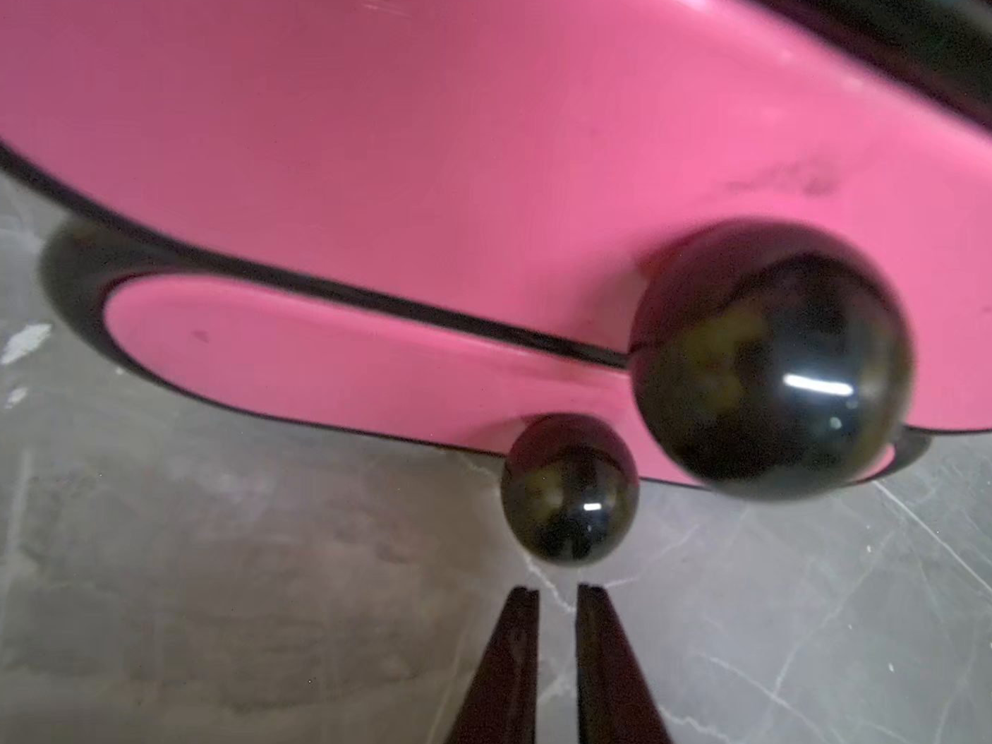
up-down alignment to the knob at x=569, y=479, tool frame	up 2 cm
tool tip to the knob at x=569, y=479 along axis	1 cm
